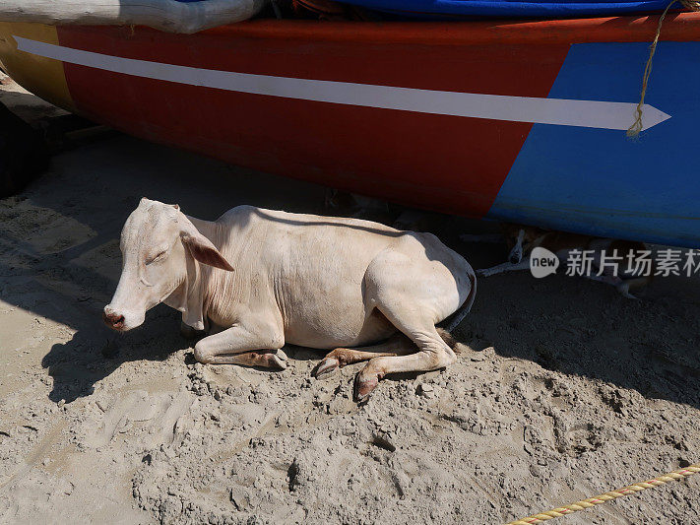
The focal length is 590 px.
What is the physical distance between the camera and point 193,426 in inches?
118

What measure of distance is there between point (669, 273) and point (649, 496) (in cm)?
226

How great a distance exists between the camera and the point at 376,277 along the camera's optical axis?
341cm

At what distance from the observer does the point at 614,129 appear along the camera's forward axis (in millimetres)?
3436

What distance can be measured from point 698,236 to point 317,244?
2.39 meters

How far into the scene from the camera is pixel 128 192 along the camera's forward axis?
5.37 meters

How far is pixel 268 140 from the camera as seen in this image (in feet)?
15.4

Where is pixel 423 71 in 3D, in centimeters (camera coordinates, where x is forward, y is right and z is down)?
(374, 47, -122)

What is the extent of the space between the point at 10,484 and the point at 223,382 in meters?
1.09

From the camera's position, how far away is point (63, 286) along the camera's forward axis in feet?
13.4

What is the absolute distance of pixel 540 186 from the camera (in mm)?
3864

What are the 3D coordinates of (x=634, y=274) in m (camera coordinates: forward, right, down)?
(4.10, 2.00, 0.08)

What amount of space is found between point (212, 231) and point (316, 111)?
1263mm

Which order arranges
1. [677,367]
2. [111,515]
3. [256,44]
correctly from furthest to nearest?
[256,44]
[677,367]
[111,515]

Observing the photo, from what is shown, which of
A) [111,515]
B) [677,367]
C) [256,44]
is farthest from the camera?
[256,44]

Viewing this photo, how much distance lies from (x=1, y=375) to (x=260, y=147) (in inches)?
98.4

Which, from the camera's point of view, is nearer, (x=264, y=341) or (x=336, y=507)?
(x=336, y=507)

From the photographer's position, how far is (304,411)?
10.3 ft

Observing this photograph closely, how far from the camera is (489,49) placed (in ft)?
11.5

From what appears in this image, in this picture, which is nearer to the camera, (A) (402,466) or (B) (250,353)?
(A) (402,466)

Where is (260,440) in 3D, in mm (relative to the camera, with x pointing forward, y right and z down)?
(2902, -443, 882)

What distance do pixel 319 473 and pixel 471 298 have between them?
1588 millimetres

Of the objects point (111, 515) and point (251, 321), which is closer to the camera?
point (111, 515)
